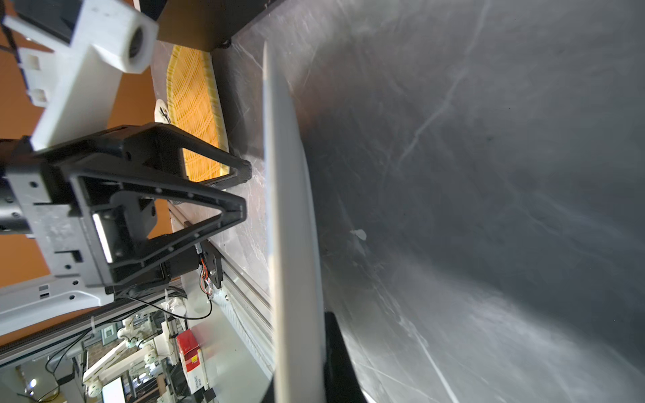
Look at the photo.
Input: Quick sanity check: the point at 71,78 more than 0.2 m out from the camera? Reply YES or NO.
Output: NO
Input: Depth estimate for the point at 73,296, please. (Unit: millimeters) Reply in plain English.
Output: The depth of the point at 73,296 is 332 mm.
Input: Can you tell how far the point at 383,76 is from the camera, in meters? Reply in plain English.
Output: Seen from the camera, the point at 383,76 lies at a depth of 0.128 m.
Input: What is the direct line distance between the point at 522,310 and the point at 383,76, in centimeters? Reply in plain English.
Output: A string stretched from the point at 522,310 to the point at 383,76 would measure 12.6 cm.
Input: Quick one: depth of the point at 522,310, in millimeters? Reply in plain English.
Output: Looking through the camera, the point at 522,310 is about 100 mm away.
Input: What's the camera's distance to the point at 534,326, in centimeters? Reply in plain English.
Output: Relative to the camera, the point at 534,326 sits at a depth of 9.8 cm.
